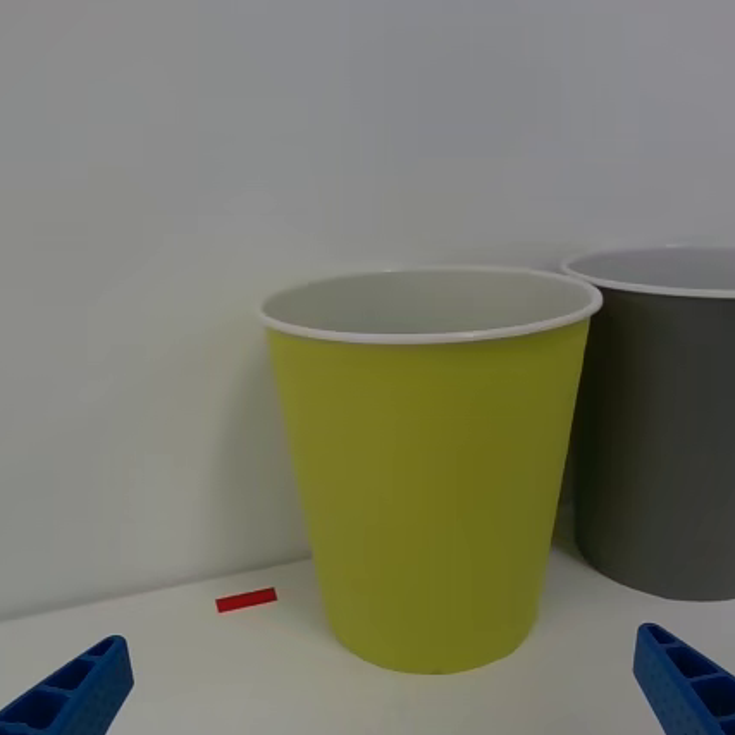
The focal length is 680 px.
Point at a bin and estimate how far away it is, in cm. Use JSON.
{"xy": [429, 470], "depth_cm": 36.5}
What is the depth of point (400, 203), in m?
0.49
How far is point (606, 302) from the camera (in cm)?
42.9
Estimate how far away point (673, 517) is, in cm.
46.8
